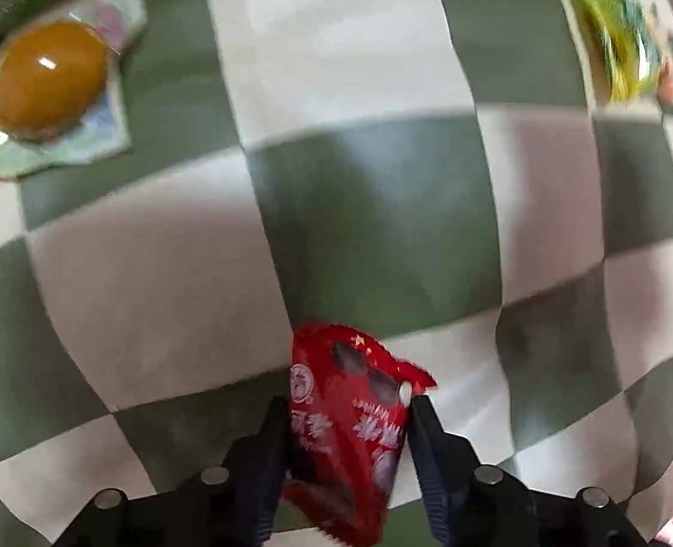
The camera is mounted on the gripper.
Find the depth of point 375,332. Use mm. Answer: The estimated depth of point 375,332 from the camera is 111 mm.
Find the depth of the green-and-white checked tablecloth seen at 154,286. Use mm. Answer: The estimated depth of the green-and-white checked tablecloth seen at 154,286 from the camera is 93 mm.
Find the depth of the small red snack packet seen at 348,429. Use mm. Answer: The estimated depth of the small red snack packet seen at 348,429 from the camera is 93 mm.
